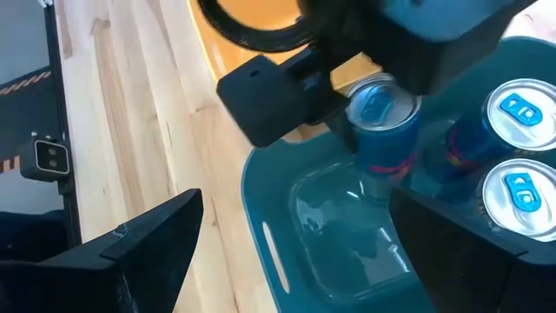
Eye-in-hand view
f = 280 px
Would moving the gripper 27 centimetres in its pointing direction leave it still before the teal bin @ x=287, y=209? (Y/N)
Answer: N
by how far is the teal bin @ x=287, y=209 above or below the gripper axis in the wrist cam image
Answer: 11.7 centimetres down
